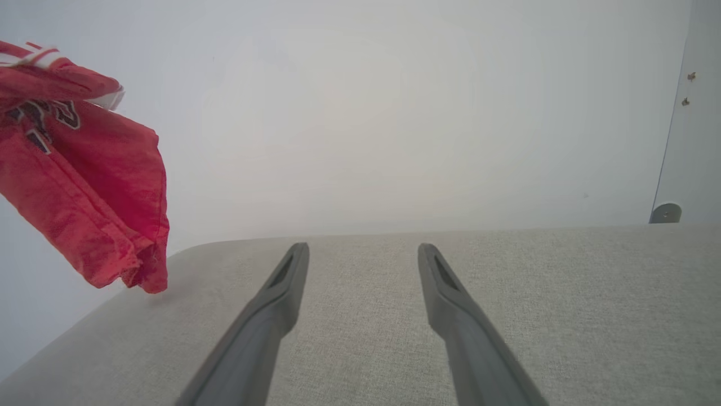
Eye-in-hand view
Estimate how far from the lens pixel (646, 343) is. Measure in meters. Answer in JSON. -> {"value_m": 0.184}
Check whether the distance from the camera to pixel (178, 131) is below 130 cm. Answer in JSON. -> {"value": true}
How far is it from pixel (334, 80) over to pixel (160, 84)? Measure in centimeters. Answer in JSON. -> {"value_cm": 41.9}
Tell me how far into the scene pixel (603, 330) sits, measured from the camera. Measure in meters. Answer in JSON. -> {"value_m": 0.201}
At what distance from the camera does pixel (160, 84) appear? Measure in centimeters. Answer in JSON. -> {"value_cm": 61.1}
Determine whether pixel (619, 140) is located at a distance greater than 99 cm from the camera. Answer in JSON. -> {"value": false}
